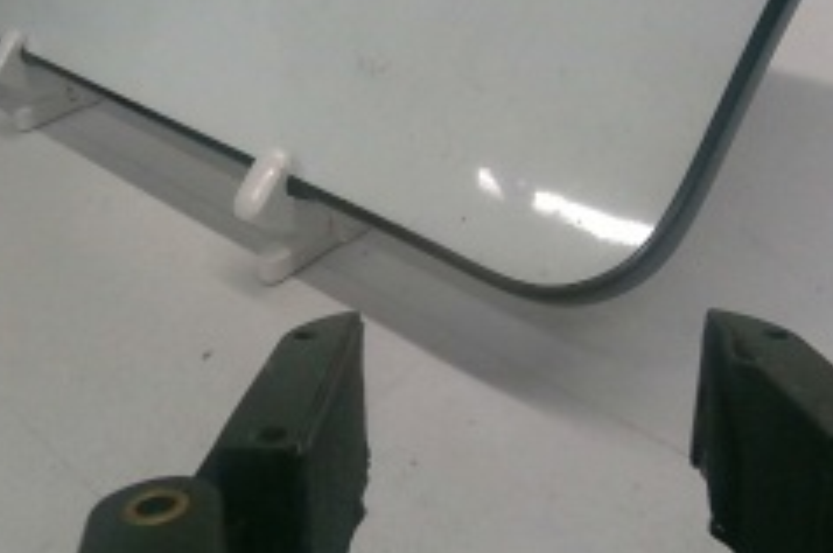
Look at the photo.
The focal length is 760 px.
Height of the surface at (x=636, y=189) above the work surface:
5.0 cm
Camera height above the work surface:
14.6 cm
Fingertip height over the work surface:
6.2 cm
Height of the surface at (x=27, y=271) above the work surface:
0.0 cm
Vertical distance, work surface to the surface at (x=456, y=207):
3.7 cm
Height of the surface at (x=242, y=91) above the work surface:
4.2 cm
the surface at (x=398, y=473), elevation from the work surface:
0.0 cm
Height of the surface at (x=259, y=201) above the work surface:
2.9 cm
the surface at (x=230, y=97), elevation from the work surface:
4.0 cm
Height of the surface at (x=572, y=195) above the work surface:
4.6 cm
